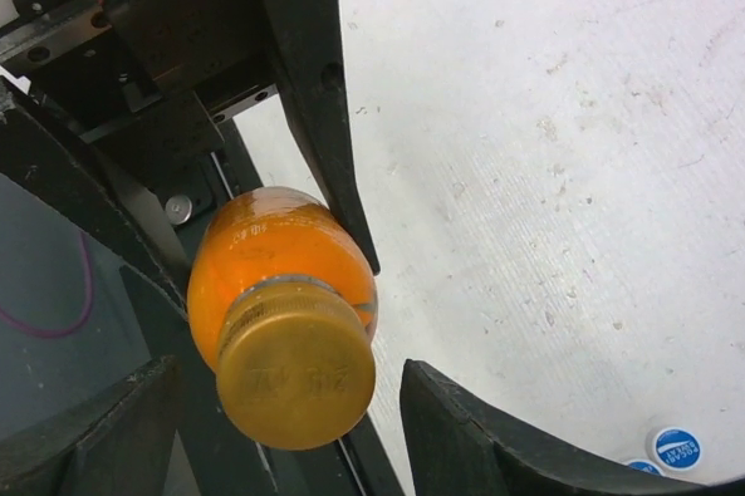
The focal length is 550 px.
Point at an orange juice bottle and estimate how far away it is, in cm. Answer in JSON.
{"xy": [282, 288], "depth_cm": 13.9}
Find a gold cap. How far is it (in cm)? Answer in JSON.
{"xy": [297, 367], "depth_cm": 12.9}
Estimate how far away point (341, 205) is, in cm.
19.4
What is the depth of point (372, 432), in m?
0.439
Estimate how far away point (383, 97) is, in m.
0.473
